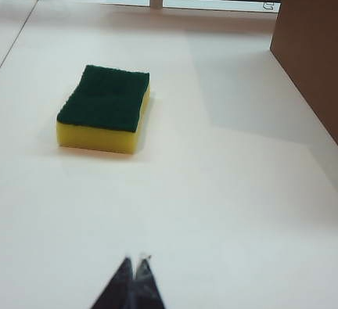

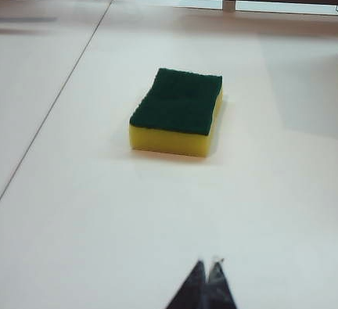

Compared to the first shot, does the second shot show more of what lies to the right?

no

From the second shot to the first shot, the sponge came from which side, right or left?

right

